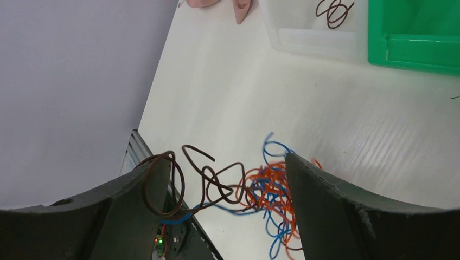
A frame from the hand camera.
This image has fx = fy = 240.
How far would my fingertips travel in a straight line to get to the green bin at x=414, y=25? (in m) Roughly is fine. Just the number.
0.21
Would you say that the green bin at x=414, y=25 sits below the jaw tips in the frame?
no
